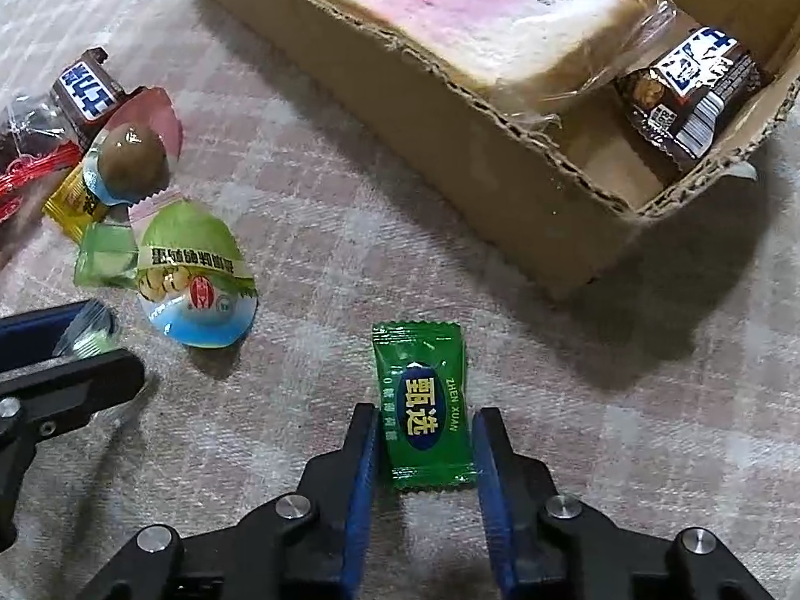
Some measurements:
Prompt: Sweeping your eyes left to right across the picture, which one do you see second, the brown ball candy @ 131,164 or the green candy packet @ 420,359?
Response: The green candy packet

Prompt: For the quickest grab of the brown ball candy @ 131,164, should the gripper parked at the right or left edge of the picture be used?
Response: Left

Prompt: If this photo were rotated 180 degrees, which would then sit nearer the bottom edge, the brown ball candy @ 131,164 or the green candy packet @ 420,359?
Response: The brown ball candy

